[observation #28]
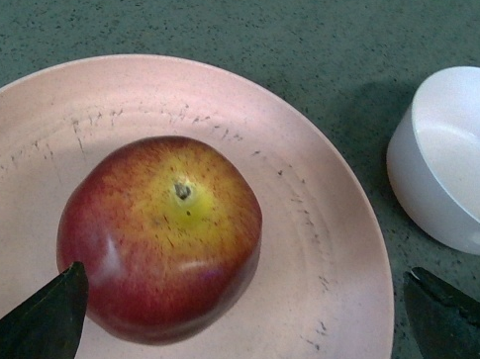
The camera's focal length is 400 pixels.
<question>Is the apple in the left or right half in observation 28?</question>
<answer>left</answer>
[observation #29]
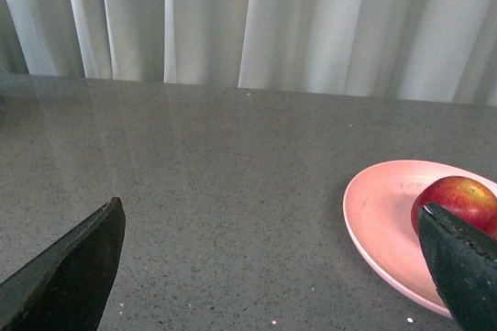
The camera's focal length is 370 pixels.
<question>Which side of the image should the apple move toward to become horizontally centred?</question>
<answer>left</answer>
